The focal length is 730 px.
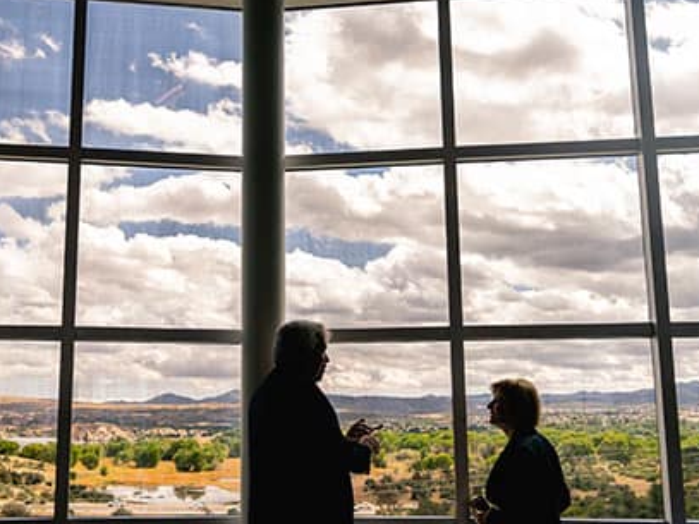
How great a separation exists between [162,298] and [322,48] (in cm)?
160

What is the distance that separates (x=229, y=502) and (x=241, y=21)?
254 cm

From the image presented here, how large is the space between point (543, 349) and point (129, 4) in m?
2.79

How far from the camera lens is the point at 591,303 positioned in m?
3.73

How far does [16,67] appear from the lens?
12.3 feet

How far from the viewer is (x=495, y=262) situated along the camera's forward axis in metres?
3.79

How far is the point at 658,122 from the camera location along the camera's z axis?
155 inches

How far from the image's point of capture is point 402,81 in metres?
4.04

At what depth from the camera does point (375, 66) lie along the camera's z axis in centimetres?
408

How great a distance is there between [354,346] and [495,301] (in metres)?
0.73

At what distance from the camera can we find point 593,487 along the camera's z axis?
11.6 ft

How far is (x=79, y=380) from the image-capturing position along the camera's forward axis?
343cm

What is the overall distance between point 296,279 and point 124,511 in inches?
56.6

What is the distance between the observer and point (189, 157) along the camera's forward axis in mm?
3817

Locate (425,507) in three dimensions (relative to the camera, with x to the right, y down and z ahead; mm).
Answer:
(350, 1213, 3484)

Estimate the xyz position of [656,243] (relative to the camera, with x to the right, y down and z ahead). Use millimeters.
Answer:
(1451, -54, 3753)

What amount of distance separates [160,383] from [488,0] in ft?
8.69

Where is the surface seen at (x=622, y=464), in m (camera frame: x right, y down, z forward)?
(1.29, 1.00, 3.58)
